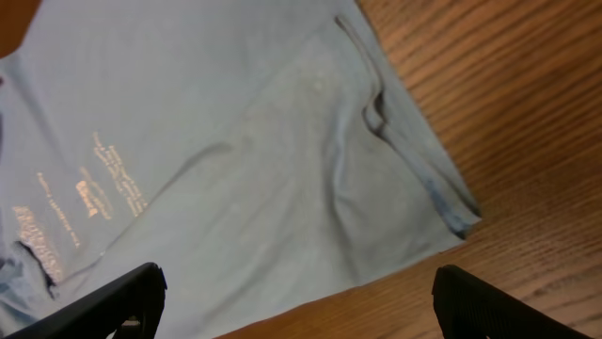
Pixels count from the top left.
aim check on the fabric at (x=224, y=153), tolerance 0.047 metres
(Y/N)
N
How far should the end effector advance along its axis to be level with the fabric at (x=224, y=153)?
~15.4 centimetres
